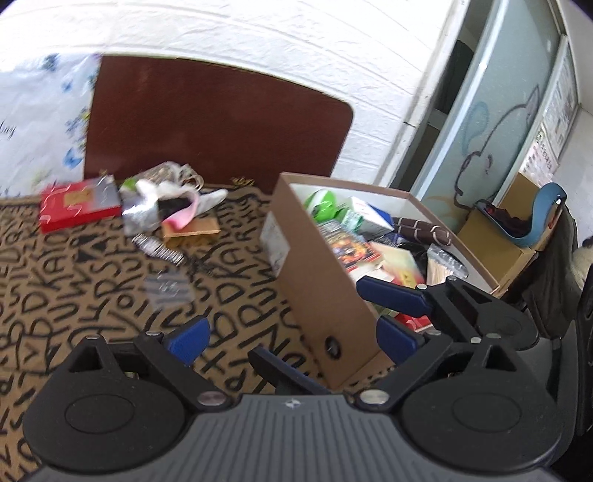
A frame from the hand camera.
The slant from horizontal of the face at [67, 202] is 0°.
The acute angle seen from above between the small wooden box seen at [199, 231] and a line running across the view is 28°.
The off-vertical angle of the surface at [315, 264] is 0°.
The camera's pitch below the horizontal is 36°.
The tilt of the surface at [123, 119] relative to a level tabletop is 86°.
